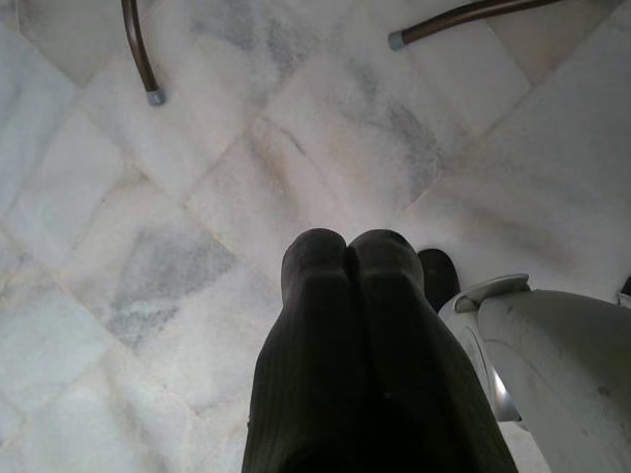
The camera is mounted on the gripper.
- Please give distance of the point at column 254, row 218 from the point at column 131, row 305. Use m. Tell me briefly.
- They're about 0.248 m apart.
- How far back from the lens is the point at column 254, row 218 (m)? Tell me briefly.
- It's roughly 0.647 m from the lens.
- Quick one: depth of the point at column 468, row 94 (m)? Tell me briefly.
- The depth is 0.602 m.
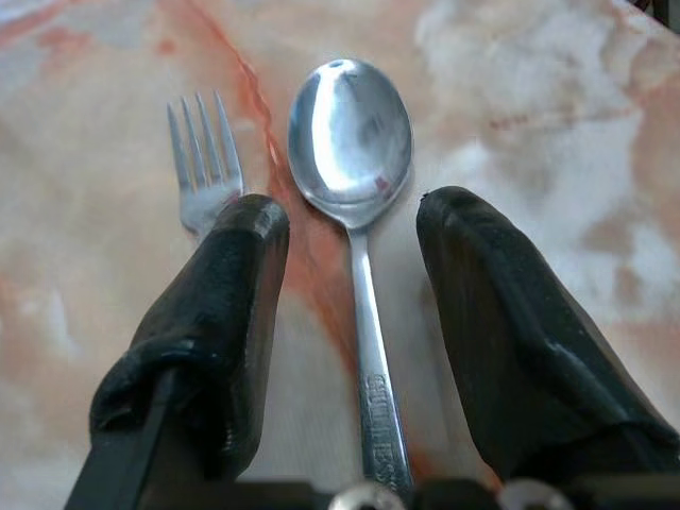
- Please give distance of the point at column 75, row 61 from the point at column 36, row 413. Use m. Tell me briefly.
- They're about 0.177 m apart.
- How far back from the lens is the point at column 149, row 47 (m)? Tell me briefly.
- It's roughly 0.202 m from the lens.
- Quick one: depth of the point at column 291, row 205 (m)? Tell me briefly.
- The depth is 0.133 m.
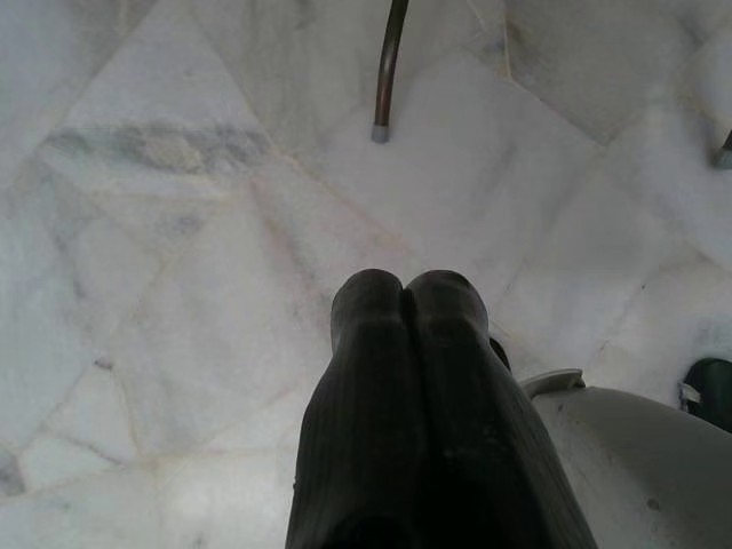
- Please give distance of the point at column 233, row 506 from the point at column 602, row 175. Use m. Tell me briefly.
- They're about 0.660 m apart.
- How far back from the lens is the point at column 169, row 124 (m)? Tell me briefly.
- It's roughly 0.689 m from the lens.
- Quick one: depth of the point at column 265, row 38 (m)? Tell me briefly.
- The depth is 0.679 m.
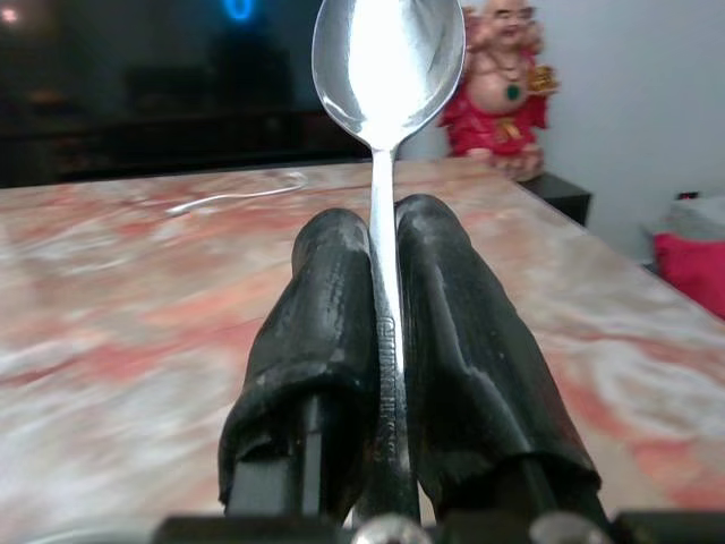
- Please give distance of the point at column 455, row 18 from the point at column 705, row 450. Use m. Tell me briefly.
- They're about 0.262 m apart.
- How far back from the lens is the point at column 588, row 498 (m)? Tell me briefly.
- It's roughly 0.065 m from the lens.
- Quick one: depth of the point at column 483, row 64 (m)? Tell me briefly.
- The depth is 1.112 m.
